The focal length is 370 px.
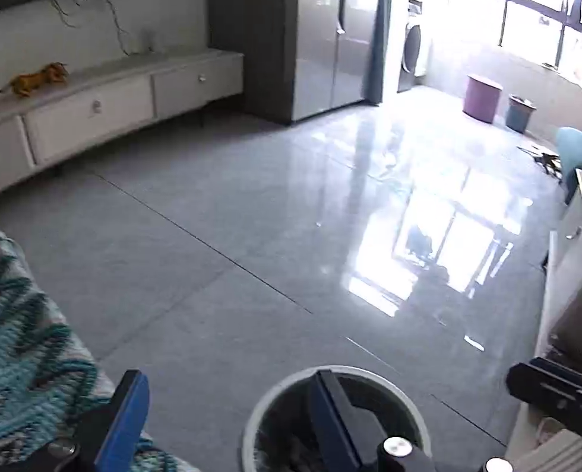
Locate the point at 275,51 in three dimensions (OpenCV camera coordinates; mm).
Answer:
(-43, -958, 1715)

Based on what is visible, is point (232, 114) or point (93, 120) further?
point (232, 114)

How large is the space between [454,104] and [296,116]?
199.4 centimetres

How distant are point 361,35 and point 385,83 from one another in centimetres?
49.7

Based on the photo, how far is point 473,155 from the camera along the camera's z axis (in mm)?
2022

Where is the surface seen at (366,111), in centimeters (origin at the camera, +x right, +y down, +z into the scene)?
(52.9, -84.5, 233.6)

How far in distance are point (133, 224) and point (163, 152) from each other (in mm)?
566

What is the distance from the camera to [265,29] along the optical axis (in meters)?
1.677

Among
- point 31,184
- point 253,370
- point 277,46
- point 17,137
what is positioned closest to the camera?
point 253,370

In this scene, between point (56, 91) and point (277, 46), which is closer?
point (56, 91)

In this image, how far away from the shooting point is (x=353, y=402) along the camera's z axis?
1.635ft

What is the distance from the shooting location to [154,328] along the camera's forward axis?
0.811m

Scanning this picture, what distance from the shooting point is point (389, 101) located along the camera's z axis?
8.667ft

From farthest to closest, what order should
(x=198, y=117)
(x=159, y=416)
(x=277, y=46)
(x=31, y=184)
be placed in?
(x=198, y=117), (x=277, y=46), (x=31, y=184), (x=159, y=416)

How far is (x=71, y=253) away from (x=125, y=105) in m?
0.752

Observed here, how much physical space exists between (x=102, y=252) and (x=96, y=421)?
107.0 cm

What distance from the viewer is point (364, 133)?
198.1 cm

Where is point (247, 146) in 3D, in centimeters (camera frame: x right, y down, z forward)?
(-19.2, -42.6, 167.9)

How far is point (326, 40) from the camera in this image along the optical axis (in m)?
1.803

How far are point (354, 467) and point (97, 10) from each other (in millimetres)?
1888

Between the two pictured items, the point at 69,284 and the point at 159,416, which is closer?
the point at 159,416

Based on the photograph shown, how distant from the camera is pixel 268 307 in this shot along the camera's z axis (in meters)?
0.910

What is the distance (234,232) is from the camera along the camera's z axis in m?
1.143
